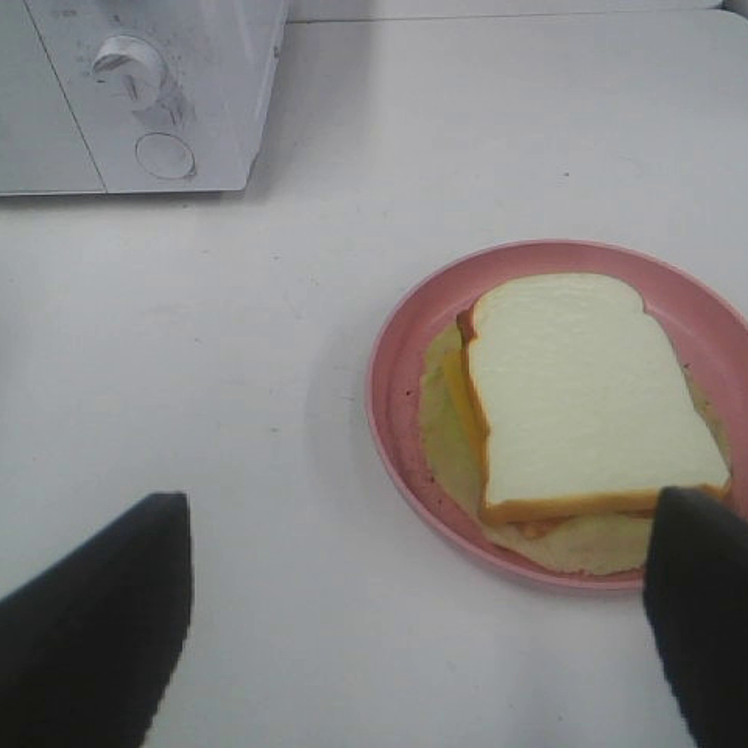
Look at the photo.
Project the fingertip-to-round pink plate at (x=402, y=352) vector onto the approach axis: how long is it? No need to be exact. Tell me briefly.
0.30 m or so.
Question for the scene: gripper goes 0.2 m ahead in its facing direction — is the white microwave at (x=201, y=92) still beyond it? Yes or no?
yes
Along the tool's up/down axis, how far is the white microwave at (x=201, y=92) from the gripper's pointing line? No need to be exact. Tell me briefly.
Looks like 0.05 m up.
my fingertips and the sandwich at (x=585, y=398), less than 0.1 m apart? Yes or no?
no
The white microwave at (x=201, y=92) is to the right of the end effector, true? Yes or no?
no
